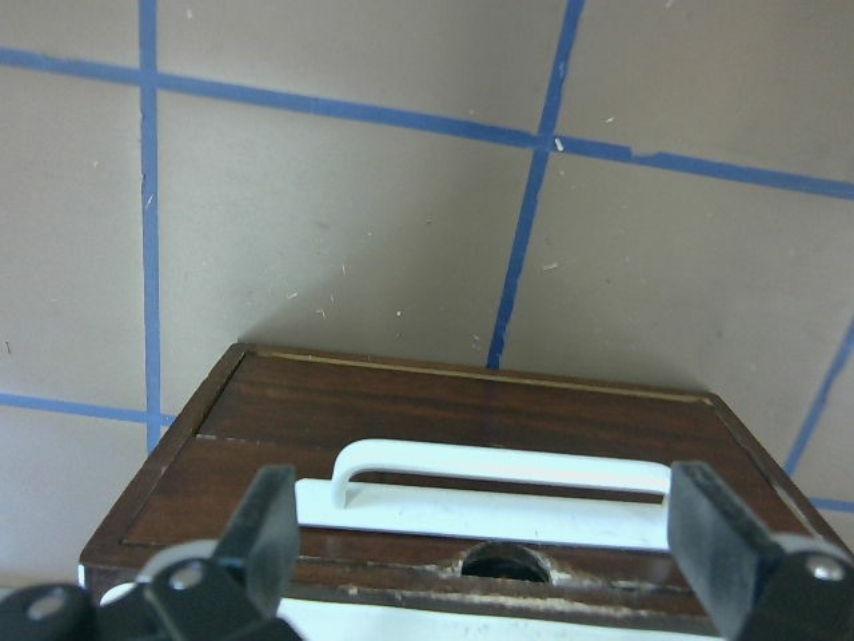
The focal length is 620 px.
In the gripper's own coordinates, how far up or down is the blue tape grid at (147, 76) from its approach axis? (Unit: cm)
The up/down move of the end effector in its own frame that lines it up with the blue tape grid at (147, 76) is 14.1 cm up.

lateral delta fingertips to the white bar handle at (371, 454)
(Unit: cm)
That's 4.5 cm to the left.

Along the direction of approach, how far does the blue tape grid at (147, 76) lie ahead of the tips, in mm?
It's 272 mm.

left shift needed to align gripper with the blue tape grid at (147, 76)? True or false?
true

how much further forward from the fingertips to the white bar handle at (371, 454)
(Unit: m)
The white bar handle at (371, 454) is 0.124 m ahead.

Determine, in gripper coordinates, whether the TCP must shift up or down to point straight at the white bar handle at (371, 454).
In the gripper frame, the vertical direction toward the white bar handle at (371, 454) is down.

